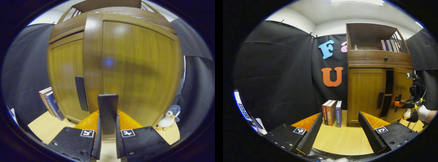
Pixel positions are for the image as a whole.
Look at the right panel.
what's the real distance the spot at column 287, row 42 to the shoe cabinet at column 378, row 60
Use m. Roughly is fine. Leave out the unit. 0.89
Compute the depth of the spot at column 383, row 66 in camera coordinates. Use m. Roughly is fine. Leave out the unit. 0.37
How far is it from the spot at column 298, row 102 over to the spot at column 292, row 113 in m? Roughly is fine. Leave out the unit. 0.17
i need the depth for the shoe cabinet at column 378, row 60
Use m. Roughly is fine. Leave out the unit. 0.38
